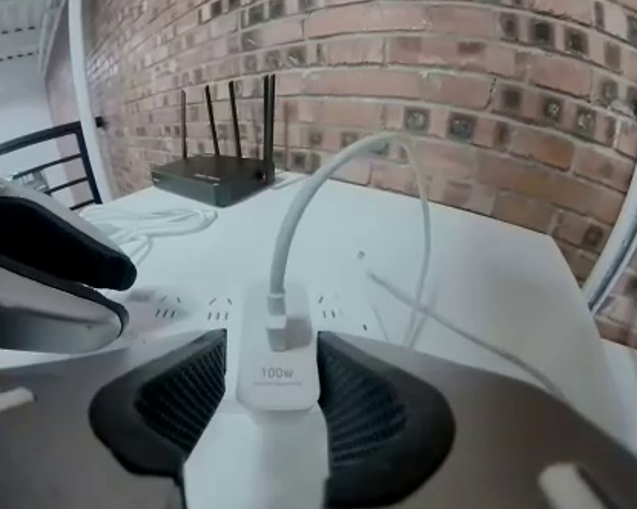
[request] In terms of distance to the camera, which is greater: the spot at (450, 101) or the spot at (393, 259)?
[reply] the spot at (450, 101)
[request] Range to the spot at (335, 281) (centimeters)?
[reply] roughly 24.7 cm
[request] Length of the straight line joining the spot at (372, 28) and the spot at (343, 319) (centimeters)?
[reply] roughly 47.3 cm
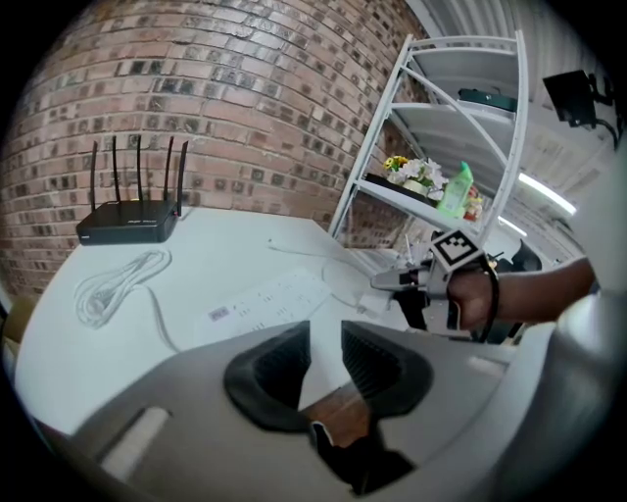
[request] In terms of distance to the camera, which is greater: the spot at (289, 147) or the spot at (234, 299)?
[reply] the spot at (289, 147)
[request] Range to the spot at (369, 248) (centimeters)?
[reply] roughly 117.7 cm
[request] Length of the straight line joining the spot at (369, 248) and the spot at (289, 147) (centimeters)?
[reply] roughly 95.0 cm
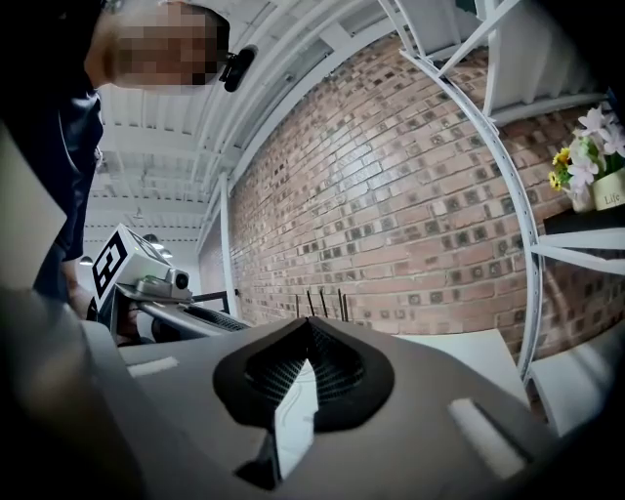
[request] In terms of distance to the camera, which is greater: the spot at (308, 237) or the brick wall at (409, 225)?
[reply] the spot at (308, 237)
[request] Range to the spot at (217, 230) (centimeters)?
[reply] roughly 249.5 cm
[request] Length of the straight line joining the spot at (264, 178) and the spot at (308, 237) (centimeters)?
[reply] roughly 77.4 cm
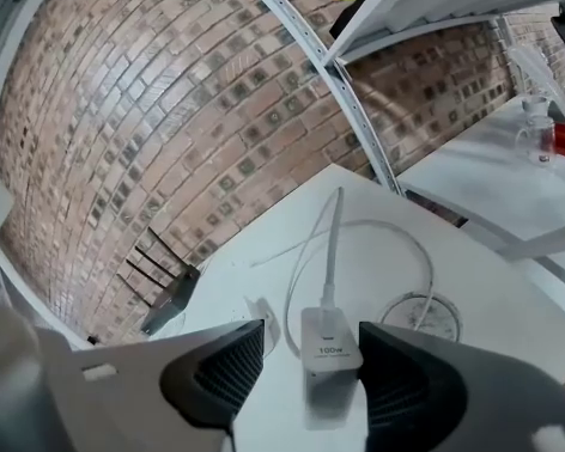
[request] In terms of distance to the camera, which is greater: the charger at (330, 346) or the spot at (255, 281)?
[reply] the spot at (255, 281)
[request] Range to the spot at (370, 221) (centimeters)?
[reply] roughly 22.2 cm
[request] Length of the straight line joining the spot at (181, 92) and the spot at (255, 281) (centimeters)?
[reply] roughly 55.3 cm
